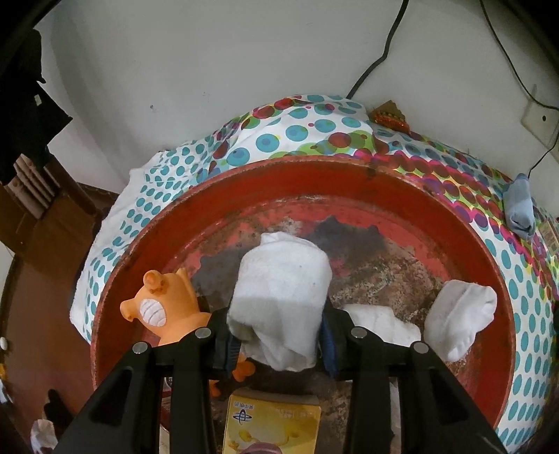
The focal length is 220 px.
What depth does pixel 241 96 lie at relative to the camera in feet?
1.045

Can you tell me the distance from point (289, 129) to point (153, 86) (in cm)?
37.3

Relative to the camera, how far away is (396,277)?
0.489 feet

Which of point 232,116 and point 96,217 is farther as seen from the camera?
point 96,217

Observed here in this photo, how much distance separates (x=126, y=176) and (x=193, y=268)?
0.862m

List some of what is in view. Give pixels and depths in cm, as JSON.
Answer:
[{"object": "rolled white sock", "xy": [279, 300], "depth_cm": 8.6}, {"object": "red tray", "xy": [349, 167], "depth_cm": 16.3}]

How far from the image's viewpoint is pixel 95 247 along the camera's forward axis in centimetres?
34.3

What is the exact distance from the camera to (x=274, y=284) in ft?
0.294

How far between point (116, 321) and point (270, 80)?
14.54 inches

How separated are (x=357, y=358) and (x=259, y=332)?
0.039 m

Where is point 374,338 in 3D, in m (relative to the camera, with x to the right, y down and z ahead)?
(0.037, 0.039, 0.070)

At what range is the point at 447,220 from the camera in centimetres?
13.8

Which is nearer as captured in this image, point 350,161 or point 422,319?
point 422,319

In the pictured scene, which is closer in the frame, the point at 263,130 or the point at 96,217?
the point at 263,130

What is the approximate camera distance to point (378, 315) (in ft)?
0.348

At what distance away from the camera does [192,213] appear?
16.4cm

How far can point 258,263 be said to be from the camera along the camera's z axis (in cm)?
9.6

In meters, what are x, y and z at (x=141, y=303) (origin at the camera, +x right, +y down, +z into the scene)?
(-0.079, 0.038, 0.102)
